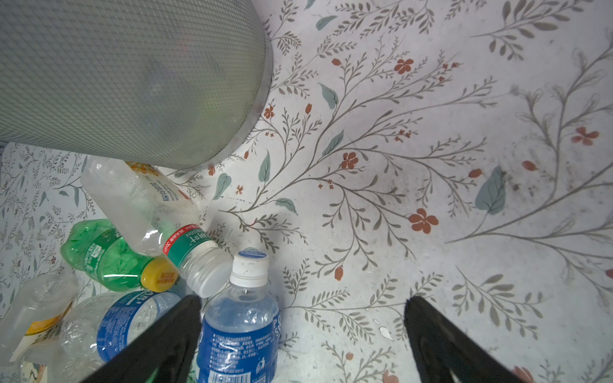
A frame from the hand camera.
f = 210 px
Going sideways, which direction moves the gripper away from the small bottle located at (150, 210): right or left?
Right
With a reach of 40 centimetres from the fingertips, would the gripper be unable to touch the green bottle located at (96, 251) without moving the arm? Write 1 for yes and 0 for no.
0
